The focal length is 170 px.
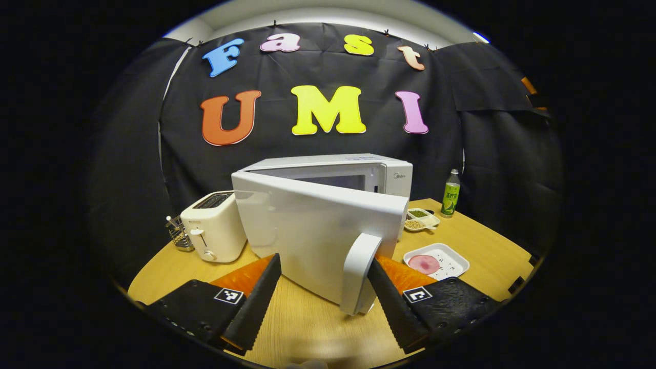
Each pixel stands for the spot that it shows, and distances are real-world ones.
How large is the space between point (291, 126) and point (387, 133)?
47.1cm

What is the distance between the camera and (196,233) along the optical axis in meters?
0.281

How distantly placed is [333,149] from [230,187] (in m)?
0.526

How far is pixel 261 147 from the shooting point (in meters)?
0.681

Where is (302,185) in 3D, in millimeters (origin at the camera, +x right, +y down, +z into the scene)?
(-27, -2, 181)

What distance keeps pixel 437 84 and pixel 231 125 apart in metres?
1.265

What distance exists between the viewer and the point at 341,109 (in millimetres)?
718

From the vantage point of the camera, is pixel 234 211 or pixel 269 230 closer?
pixel 269 230

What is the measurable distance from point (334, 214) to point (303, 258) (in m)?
0.108

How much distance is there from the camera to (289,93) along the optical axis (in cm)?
65.8

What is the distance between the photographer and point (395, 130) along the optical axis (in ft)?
2.445

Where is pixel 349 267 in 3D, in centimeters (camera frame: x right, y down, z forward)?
(2.0, 7.9, 12.6)

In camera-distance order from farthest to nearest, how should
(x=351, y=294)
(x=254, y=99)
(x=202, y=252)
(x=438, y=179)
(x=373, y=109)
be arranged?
(x=438, y=179), (x=373, y=109), (x=254, y=99), (x=202, y=252), (x=351, y=294)

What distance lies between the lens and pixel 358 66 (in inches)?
26.17

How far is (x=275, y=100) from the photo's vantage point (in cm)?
65.2

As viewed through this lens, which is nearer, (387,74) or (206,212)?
(206,212)

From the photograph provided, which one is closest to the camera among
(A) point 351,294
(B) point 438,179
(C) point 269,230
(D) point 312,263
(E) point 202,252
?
(A) point 351,294

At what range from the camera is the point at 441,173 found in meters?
0.818

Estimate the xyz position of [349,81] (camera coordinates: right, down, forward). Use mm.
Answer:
(125, -634, 688)

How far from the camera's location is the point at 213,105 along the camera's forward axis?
1.848 feet

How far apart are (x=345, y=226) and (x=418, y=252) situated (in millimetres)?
327

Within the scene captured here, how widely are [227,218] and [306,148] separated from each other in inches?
19.81

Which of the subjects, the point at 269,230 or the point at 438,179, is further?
the point at 438,179
